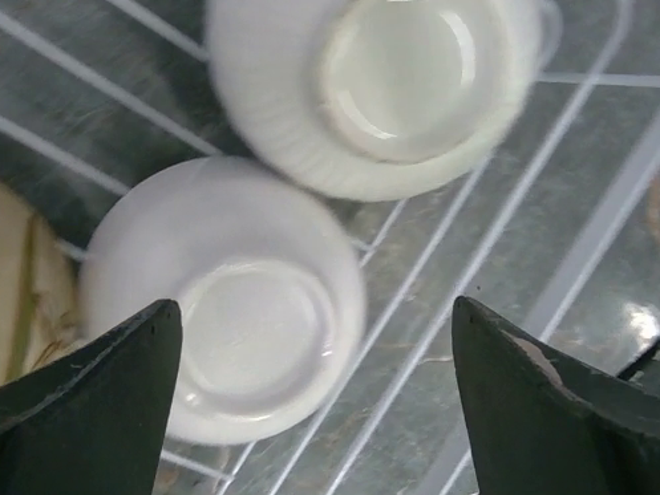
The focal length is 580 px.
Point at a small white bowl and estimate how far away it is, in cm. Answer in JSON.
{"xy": [215, 239], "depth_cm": 18.2}
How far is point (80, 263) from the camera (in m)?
0.238
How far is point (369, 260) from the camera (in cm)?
27.8
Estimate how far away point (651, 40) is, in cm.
29.5
